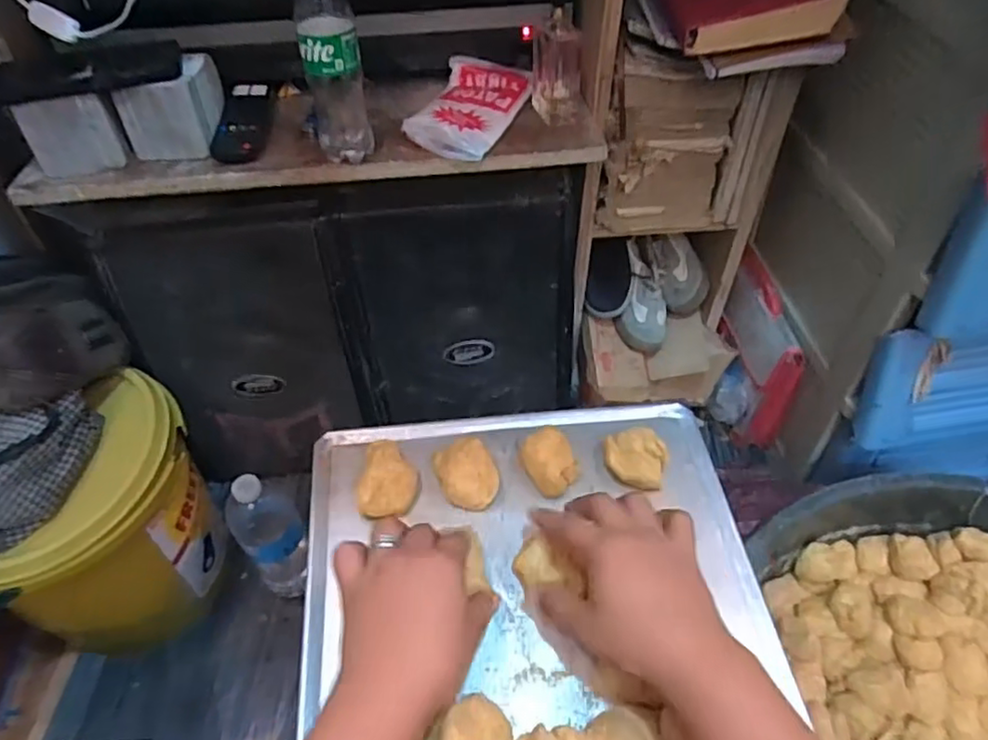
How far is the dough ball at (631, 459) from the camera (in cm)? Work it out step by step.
Opposite edges: (603, 459), (668, 459)
Actual span ~ 5.2 cm
Span in pixels = 668 - 603 = 65 px
Focal length ~ 650 px
Depth = focal length * actual span / span in pixels = 650 * 5.2 / 65 = 52.0 cm
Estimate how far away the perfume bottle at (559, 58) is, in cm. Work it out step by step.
Opposite edges: (559, 7), (555, 123)
Actual span ~ 12.4 cm
Span in pixels = sqrt((559 - 555)**2 + (123 - 7)**2) = 116 px
Depth = focal length * actual span / span in pixels = 650 * 12.4 / 116 = 69.5 cm
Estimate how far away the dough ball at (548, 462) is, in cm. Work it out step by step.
Opposite edges: (529, 434), (566, 492)
Actual span ~ 5.6 cm
Span in pixels = sqrt((566 - 529)**2 + (492 - 434)**2) = 69 px
Depth = focal length * actual span / span in pixels = 650 * 5.6 / 69 = 52.8 cm
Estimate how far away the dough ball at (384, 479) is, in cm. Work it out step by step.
Opposite edges: (386, 440), (386, 517)
Actual span ~ 6.1 cm
Span in pixels = 517 - 440 = 77 px
Depth = focal length * actual span / span in pixels = 650 * 6.1 / 77 = 51.5 cm
